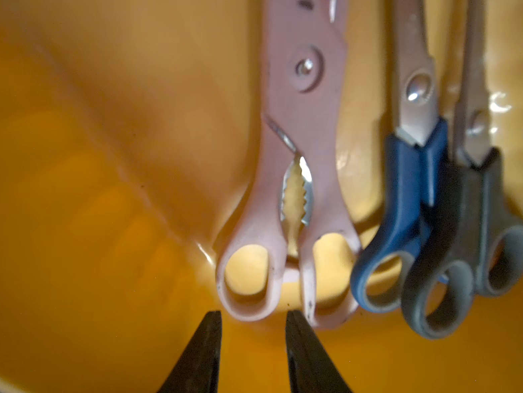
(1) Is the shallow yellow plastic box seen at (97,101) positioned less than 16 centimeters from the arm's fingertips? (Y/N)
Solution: Y.
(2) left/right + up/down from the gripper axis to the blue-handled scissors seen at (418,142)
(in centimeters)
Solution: Aligning the claw with the blue-handled scissors seen at (418,142) in the end effector's frame takes 6.1 centimeters to the right and 6.8 centimeters up.
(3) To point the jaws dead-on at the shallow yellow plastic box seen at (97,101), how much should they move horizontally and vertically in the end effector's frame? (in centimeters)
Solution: The gripper should go 5.4 centimeters to the left and 8.1 centimeters up.
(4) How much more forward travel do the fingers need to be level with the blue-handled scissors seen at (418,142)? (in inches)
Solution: 0.8 inches along the approach axis.
